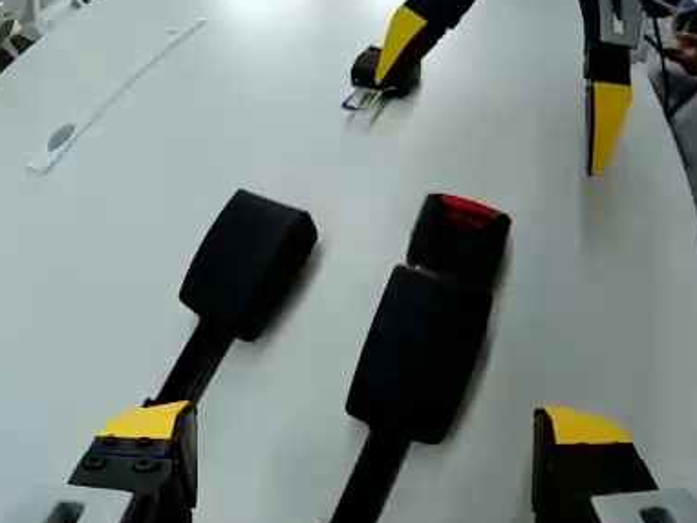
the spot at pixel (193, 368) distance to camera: 7.3 inches
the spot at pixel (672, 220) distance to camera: 8.4 inches
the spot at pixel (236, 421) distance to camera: 6.9 inches
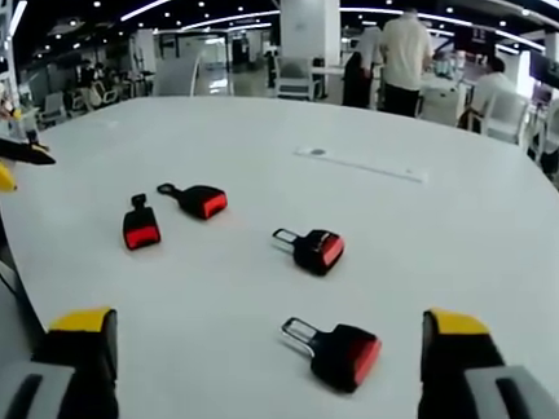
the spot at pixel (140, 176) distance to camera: 20.7 inches
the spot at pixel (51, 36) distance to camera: 139.6 inches
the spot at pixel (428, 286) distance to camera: 11.0 inches
